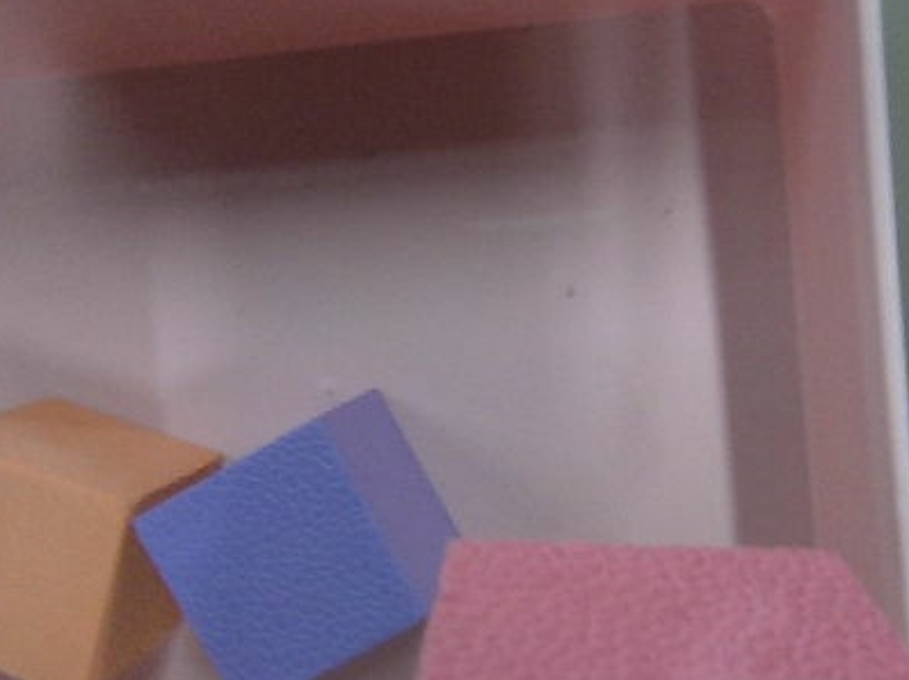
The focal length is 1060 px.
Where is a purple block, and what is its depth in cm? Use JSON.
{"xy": [298, 557], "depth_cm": 29.0}
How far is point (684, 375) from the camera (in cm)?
33.4
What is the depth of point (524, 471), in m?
0.341
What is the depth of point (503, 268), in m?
0.338
